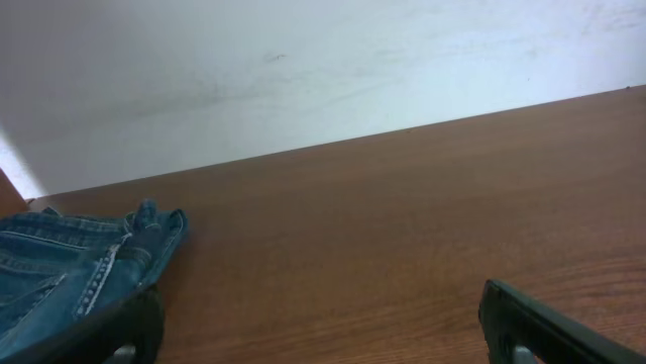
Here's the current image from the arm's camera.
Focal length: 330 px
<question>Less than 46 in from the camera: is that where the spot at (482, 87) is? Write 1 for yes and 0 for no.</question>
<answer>1</answer>
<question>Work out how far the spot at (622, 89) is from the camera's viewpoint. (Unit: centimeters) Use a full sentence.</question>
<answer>The spot at (622, 89) has a depth from the camera of 61.7 cm.</answer>
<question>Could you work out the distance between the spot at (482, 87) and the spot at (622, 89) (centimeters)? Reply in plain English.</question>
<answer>Straight-line distance, the spot at (482, 87) to the spot at (622, 89): 27.4 cm.</answer>
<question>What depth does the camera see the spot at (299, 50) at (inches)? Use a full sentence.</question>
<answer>The estimated depth of the spot at (299, 50) from the camera is 21.7 in.</answer>
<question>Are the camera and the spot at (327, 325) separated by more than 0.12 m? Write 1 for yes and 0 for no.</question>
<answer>1</answer>
